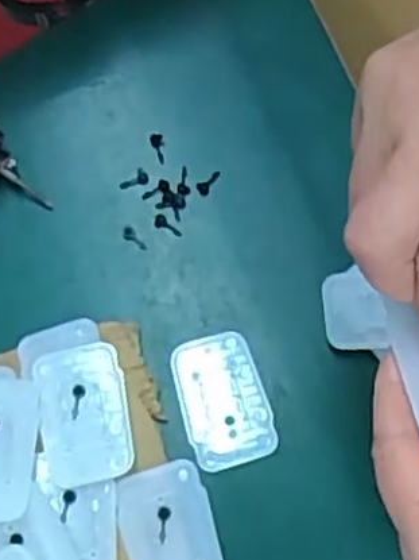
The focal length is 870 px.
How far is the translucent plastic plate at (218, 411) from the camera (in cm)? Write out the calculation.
Edges: (206, 336), (243, 466)
Physical size ≈ 7.3 cm
Size in the image = √((243 - 206)² + (466 - 336)²) = 135 px
Depth = focal length × physical size / size in the image = 870 × 7.3 / 135 = 47.0 cm
